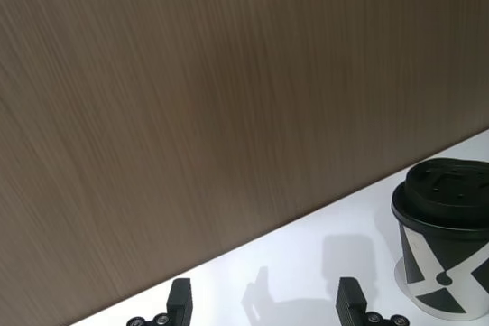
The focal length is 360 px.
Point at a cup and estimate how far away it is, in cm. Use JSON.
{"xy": [463, 237], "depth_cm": 21.5}
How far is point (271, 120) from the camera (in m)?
0.384
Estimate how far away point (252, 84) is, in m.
0.359
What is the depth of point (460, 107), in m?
0.519
